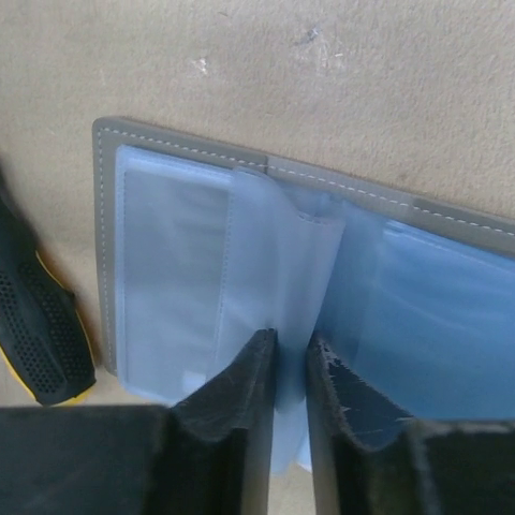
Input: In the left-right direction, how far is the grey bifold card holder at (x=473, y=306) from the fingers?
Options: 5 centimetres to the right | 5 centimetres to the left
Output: 5 centimetres to the right
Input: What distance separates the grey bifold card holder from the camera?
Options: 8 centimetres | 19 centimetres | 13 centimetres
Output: 13 centimetres
